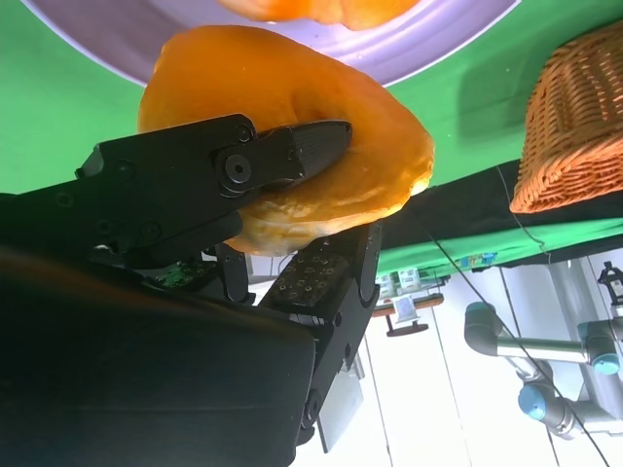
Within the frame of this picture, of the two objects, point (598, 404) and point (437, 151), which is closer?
point (437, 151)

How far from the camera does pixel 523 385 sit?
142.0 centimetres

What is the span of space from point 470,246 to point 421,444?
123.6cm

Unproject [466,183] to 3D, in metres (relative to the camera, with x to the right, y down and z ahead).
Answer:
(0.315, -0.103, 0.790)

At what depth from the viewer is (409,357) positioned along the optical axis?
66.87 inches

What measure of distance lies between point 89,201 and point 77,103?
0.186m

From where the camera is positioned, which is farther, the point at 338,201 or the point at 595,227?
the point at 595,227

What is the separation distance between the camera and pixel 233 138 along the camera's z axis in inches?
3.18

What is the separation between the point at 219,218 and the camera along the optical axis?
0.263 feet

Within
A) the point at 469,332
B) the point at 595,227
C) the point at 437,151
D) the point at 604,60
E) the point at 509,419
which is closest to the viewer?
the point at 604,60

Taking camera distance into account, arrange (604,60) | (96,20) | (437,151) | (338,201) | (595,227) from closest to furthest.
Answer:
(338,201) < (96,20) < (604,60) < (437,151) < (595,227)

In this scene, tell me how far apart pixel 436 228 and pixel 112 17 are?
738 mm

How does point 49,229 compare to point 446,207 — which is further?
point 446,207

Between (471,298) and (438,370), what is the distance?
14.01 inches

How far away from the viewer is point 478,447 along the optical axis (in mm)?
1585

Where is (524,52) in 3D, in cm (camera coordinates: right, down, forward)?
(14.1, -12.3, 25.4)

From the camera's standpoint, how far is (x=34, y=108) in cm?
20.8

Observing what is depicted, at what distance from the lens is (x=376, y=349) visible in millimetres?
1739

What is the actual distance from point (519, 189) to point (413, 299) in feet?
1.885

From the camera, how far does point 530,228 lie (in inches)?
30.45

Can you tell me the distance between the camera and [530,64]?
0.272 m

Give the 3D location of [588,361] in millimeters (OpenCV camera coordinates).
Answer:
(847, 402, 1164)

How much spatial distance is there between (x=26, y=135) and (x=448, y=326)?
5.650ft
